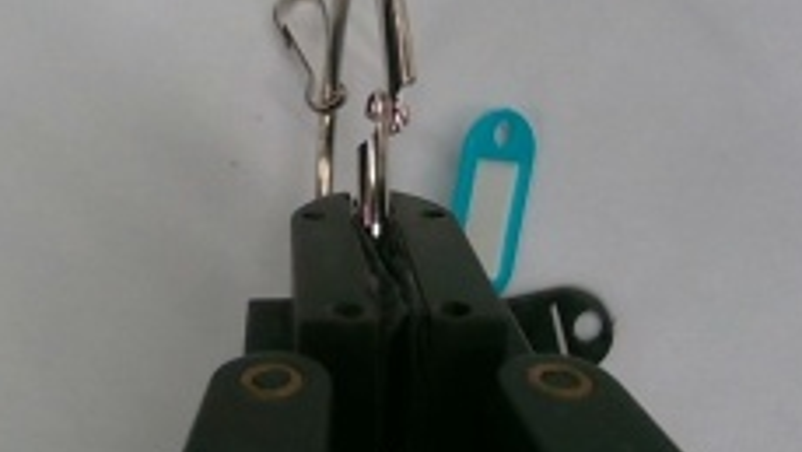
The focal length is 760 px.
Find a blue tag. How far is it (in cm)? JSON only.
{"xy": [499, 155], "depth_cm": 18.7}
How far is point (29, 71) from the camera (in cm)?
20.9
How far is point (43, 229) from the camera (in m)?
0.215
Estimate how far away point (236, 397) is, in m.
0.073
